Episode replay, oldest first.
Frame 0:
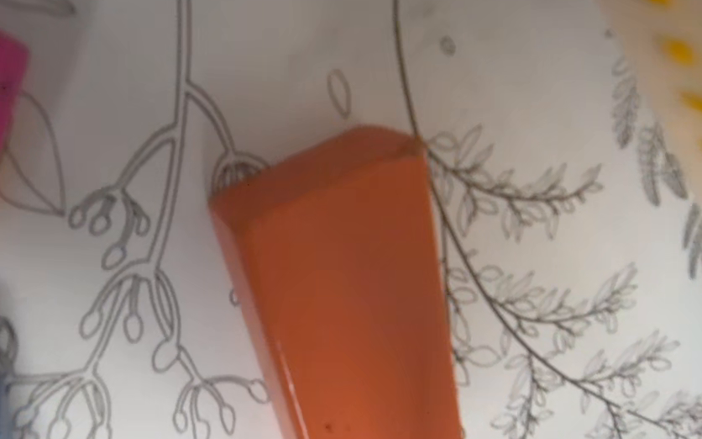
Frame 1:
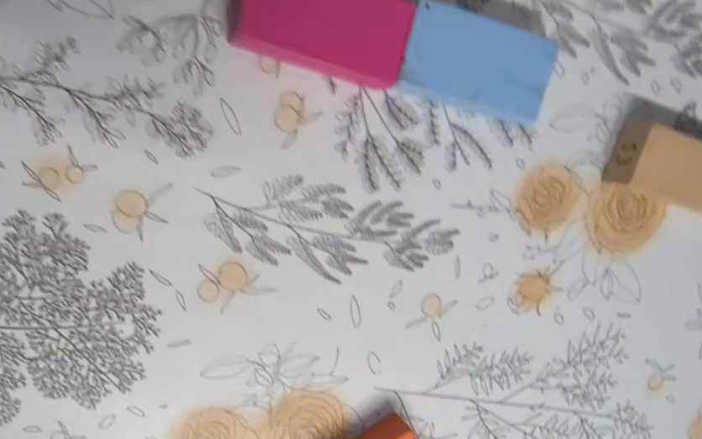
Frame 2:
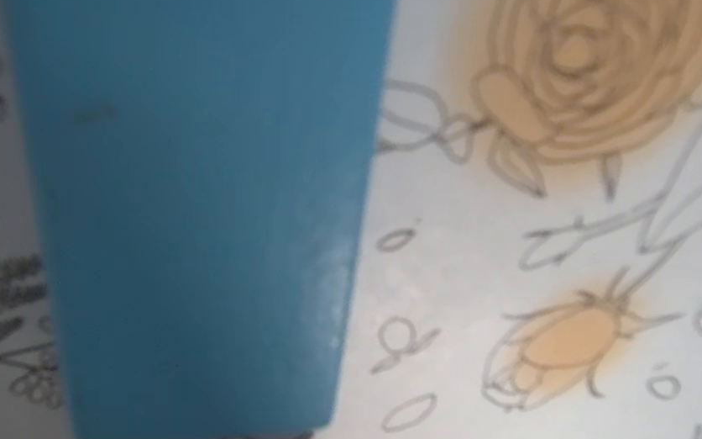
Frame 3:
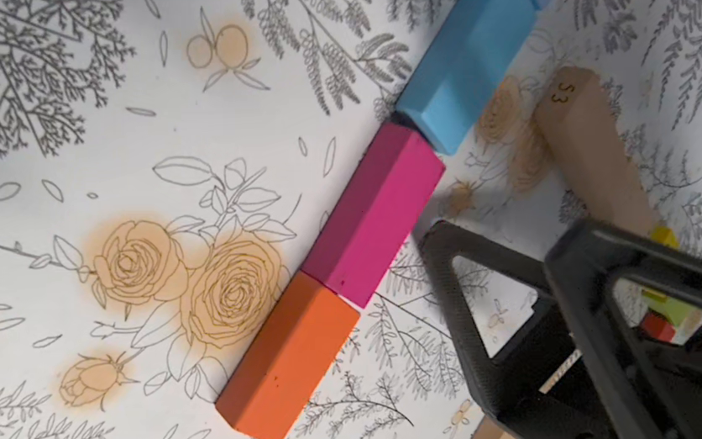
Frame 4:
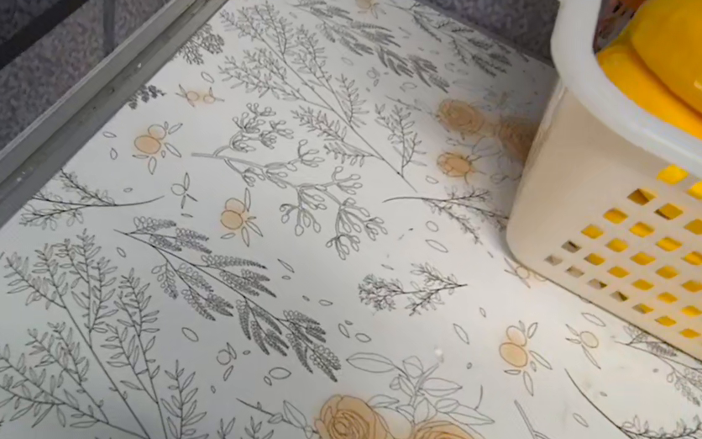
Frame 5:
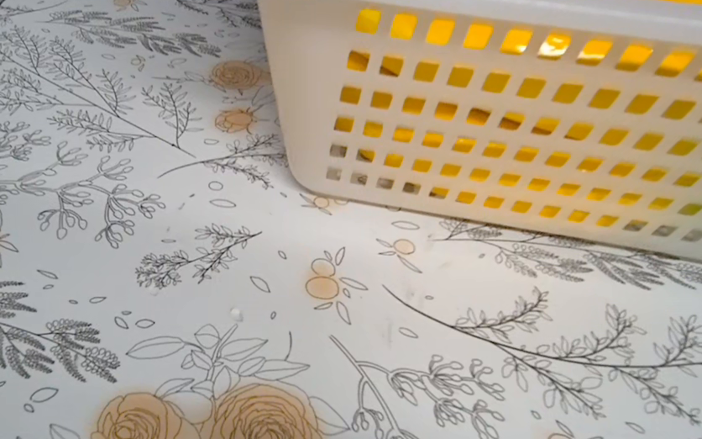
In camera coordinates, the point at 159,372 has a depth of 18.2cm.
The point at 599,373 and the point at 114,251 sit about 18.5cm from each other.
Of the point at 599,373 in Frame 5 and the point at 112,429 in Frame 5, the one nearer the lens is the point at 112,429 in Frame 5.
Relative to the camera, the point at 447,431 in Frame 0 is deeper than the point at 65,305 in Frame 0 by 2.7cm.
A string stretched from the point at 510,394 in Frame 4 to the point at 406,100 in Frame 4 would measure 17.1cm.
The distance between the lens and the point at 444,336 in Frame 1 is 26.3cm.
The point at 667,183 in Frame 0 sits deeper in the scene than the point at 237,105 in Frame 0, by 5.3cm.
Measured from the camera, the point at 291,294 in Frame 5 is 21.7cm away.
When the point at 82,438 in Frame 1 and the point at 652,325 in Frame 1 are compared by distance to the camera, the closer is the point at 82,438 in Frame 1.
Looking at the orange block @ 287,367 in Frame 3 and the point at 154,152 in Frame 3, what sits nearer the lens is the point at 154,152 in Frame 3.
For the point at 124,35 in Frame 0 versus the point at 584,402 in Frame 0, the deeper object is the point at 584,402 in Frame 0.
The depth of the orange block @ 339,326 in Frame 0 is 8.6cm.
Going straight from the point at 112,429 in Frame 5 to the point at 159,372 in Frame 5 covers 2.5cm.
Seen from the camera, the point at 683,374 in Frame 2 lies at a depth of 9.6cm.
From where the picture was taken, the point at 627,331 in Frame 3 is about 15.3cm away.
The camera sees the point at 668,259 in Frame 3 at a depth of 16.0cm.
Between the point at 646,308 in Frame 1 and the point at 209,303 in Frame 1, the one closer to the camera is the point at 209,303 in Frame 1.
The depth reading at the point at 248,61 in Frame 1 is 21.0cm.
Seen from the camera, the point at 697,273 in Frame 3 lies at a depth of 16.3cm.
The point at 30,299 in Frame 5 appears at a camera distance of 19.0cm.
